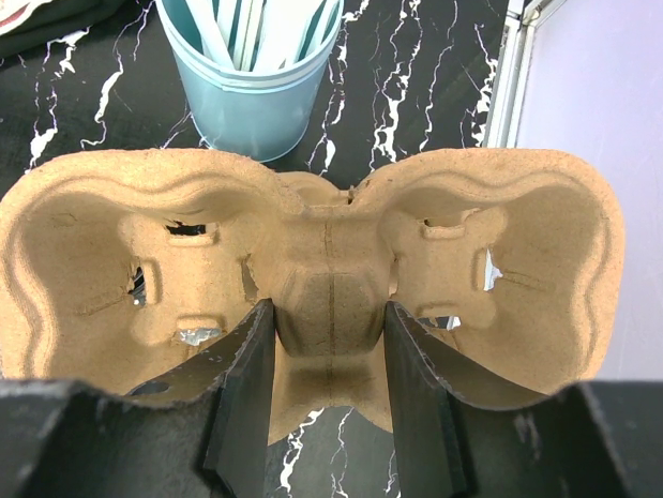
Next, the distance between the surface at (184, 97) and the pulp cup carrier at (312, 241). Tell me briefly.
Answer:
Best guess: 0.300 meters.
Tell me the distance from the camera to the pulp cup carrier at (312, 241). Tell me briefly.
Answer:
The depth is 0.135 meters.
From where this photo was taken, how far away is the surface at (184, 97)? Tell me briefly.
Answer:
0.374 meters or so.
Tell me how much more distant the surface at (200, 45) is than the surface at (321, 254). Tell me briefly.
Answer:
The surface at (200, 45) sits 0.155 meters further back.
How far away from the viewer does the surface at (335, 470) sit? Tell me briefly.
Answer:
I'd estimate 0.364 meters.
